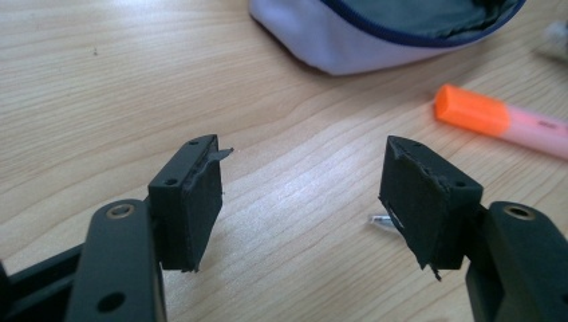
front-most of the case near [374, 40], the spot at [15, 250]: The spot at [15, 250].
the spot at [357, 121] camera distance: 0.173 m.
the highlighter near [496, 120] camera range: 0.175 m.
